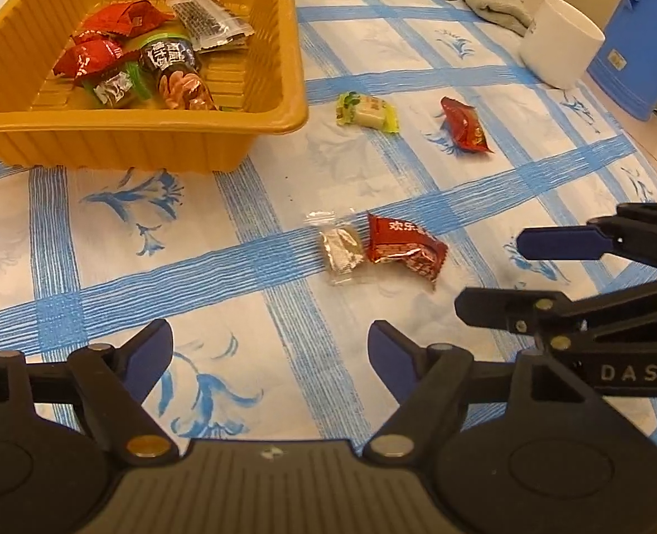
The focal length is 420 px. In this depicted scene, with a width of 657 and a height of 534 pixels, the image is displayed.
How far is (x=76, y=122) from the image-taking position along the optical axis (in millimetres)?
150

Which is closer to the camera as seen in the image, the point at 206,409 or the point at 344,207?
the point at 206,409

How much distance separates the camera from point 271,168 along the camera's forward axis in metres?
0.24

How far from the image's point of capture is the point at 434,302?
0.23 m

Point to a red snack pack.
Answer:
[404, 248]

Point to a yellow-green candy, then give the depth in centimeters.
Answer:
[366, 112], 27.1 centimeters

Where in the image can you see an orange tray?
(114,139)

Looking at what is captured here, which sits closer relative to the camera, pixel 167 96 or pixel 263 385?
pixel 263 385

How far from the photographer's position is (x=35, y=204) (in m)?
0.20

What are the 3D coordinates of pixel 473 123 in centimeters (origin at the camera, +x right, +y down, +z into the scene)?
(11.2, -10.4, 28.6)

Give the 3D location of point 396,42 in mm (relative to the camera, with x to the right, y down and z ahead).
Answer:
(70, -209, 351)

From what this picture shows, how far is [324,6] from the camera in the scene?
0.36 metres

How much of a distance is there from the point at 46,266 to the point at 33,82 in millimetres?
155

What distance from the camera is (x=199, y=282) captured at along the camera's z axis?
20.0 centimetres

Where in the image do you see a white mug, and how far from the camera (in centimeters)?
(560, 40), 33.8 centimeters

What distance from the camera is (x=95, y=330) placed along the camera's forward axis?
17.5 centimetres

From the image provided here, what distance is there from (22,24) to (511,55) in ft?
1.58

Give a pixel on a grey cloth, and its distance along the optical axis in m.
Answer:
(498, 6), 0.420 m

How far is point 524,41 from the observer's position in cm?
38.2

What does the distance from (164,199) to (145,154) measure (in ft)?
0.09

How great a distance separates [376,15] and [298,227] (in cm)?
28.5

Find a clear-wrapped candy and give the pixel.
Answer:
(340,251)

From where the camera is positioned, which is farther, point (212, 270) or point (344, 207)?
point (344, 207)
